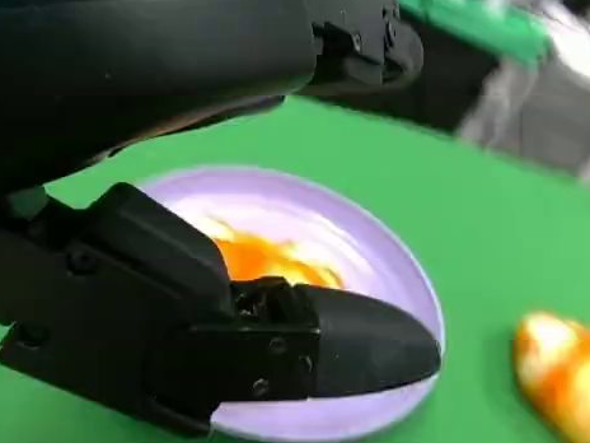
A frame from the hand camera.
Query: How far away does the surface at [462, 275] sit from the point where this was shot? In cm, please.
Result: 40.4 cm
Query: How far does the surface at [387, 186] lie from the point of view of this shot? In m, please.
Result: 0.480 m
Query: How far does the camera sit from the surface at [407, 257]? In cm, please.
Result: 33.5 cm
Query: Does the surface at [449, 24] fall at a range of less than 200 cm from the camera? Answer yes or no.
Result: yes
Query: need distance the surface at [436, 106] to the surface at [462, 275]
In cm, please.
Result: 72.0 cm
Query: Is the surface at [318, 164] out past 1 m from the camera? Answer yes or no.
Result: no
